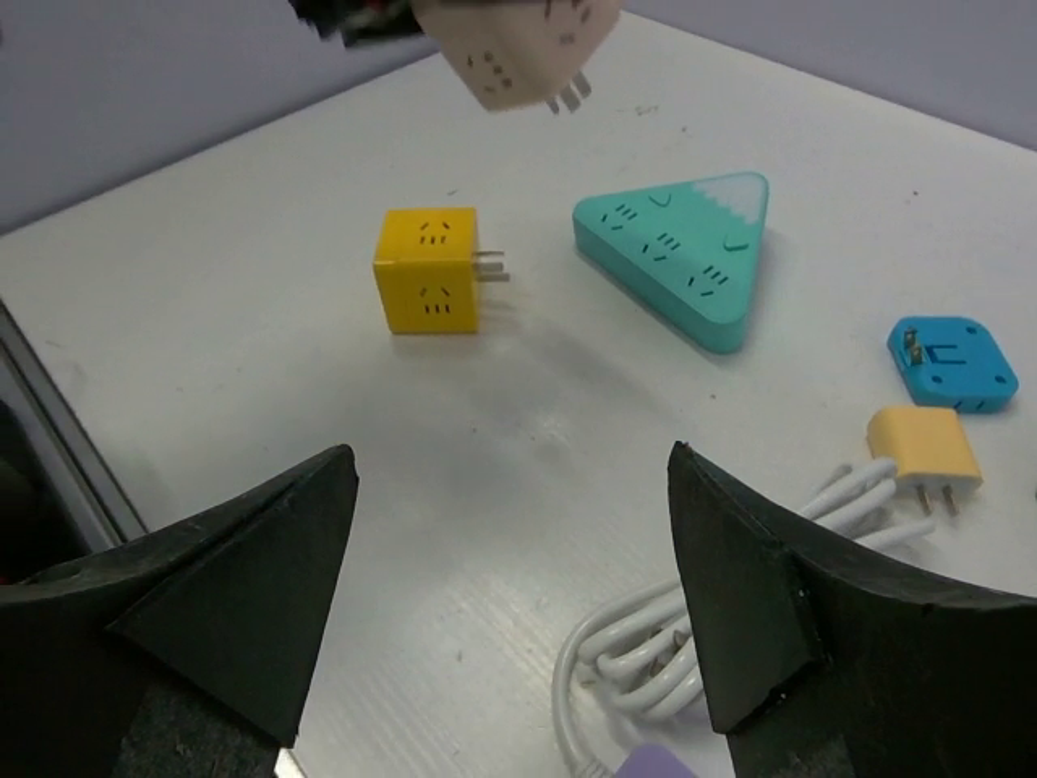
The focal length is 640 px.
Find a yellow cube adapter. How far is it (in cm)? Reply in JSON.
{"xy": [924, 438], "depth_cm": 32.4}
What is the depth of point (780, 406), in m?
0.373
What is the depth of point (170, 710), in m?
0.075
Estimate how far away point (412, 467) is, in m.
0.353
